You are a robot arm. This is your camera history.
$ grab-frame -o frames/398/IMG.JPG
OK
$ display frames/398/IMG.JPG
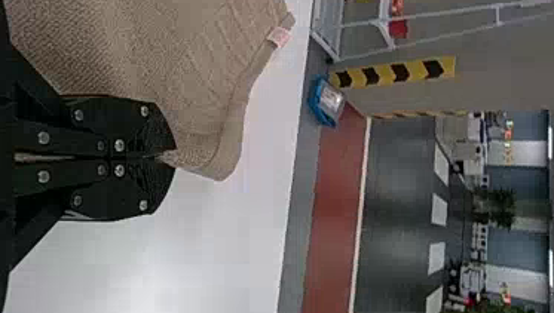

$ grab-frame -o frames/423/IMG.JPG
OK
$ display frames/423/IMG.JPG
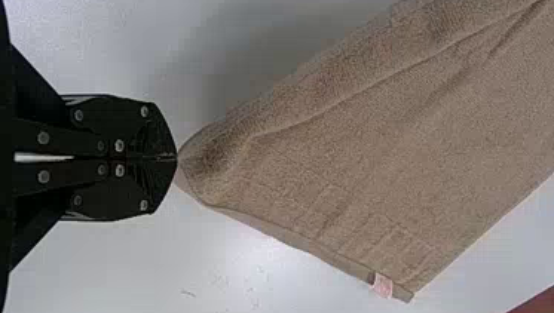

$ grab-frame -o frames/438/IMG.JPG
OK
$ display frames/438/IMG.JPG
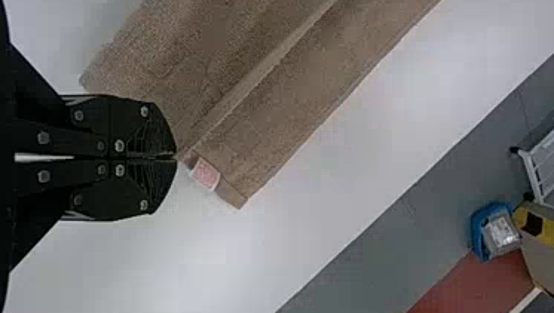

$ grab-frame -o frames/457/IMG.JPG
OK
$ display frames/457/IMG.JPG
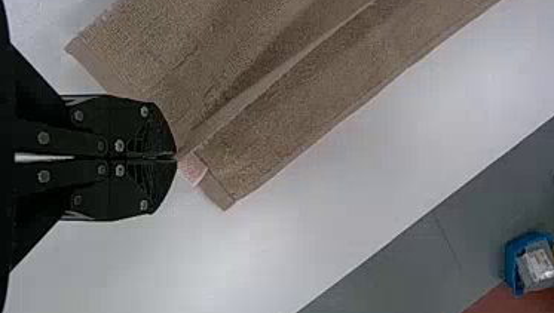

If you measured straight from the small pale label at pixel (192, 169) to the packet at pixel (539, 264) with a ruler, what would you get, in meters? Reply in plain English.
1.95m
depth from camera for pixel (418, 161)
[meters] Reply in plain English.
0.34m or so.
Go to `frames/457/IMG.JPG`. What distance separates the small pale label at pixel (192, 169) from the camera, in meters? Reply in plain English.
0.28m, roughly.
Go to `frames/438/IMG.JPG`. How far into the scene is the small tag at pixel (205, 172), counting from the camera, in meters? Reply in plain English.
Close to 0.31m.
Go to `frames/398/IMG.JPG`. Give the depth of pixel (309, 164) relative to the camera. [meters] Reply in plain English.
Its depth is about 2.14m.
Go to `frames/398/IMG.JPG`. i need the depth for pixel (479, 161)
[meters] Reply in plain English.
7.67m, roughly.
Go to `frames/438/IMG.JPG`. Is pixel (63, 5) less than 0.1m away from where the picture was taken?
No
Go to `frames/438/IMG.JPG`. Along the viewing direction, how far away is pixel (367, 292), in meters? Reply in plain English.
1.69m from the camera.
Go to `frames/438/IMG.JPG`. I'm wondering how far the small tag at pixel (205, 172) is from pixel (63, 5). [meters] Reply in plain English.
Just about 0.18m.
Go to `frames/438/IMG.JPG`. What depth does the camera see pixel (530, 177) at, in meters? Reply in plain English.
Somewhere near 1.73m.
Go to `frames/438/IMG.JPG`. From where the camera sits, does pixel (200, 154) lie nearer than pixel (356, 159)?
Yes
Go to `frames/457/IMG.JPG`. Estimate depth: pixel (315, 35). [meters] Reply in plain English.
Around 0.27m.
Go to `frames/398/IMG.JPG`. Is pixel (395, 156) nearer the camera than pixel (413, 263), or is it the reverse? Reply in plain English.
Pixel (395, 156) is closest.
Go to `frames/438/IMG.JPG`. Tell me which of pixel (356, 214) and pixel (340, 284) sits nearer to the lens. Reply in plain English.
Pixel (356, 214) is in front.
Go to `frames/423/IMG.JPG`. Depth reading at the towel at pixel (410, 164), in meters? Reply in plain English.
The depth is 0.29m.
